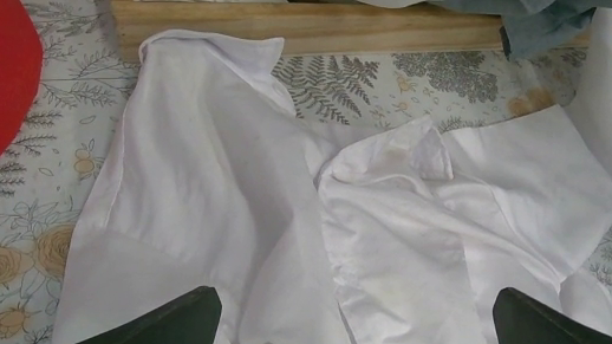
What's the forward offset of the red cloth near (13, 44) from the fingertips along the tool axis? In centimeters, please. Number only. 23.6
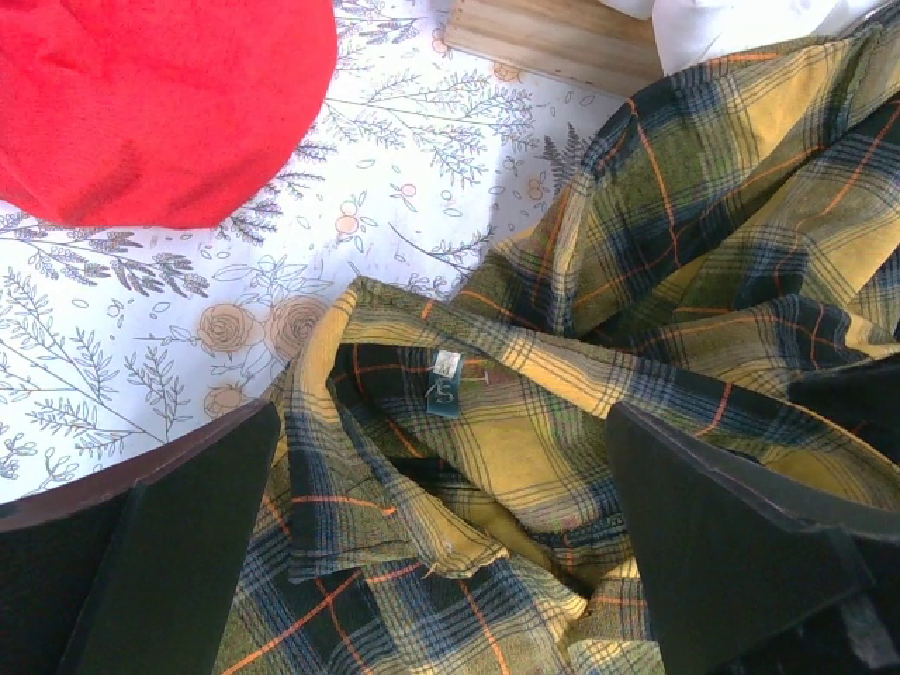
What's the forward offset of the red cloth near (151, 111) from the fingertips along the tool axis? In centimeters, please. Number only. 17.7
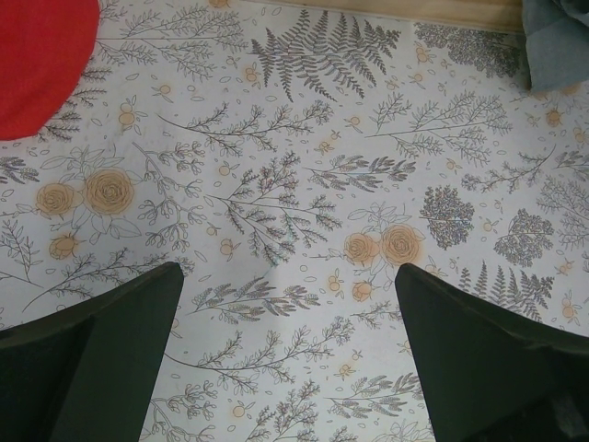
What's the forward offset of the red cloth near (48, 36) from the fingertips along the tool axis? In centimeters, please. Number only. 21.0
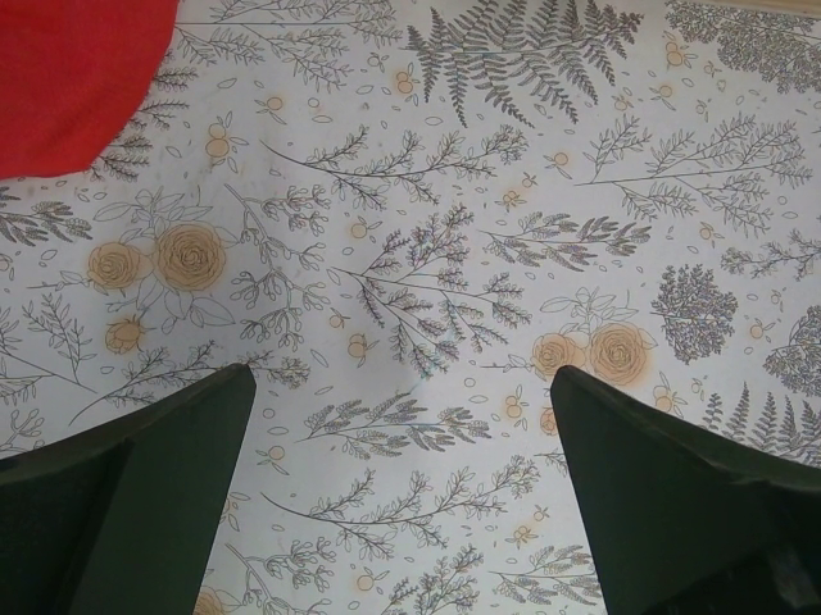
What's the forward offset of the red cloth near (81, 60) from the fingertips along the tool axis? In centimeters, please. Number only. 18.1
